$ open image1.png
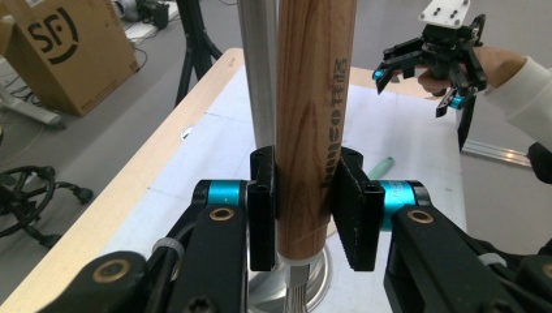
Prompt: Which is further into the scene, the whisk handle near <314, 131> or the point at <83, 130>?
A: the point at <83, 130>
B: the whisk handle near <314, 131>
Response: A

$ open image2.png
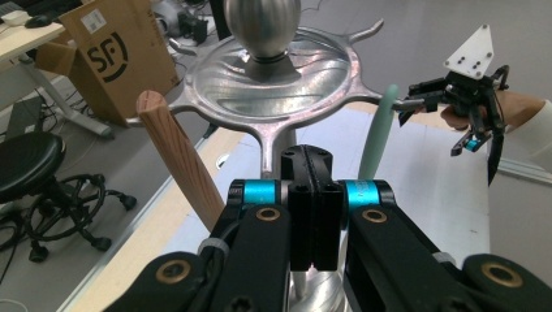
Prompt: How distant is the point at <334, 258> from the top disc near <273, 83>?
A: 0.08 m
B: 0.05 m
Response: A

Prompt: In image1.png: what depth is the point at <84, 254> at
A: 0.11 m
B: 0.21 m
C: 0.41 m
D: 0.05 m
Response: C

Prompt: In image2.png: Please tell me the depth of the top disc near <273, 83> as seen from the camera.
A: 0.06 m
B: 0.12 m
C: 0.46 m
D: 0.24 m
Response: B

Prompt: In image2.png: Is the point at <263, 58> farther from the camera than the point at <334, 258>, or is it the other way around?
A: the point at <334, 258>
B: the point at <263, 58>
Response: B

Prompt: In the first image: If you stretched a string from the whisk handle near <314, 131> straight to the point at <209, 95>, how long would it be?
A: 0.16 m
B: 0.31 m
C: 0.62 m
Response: C

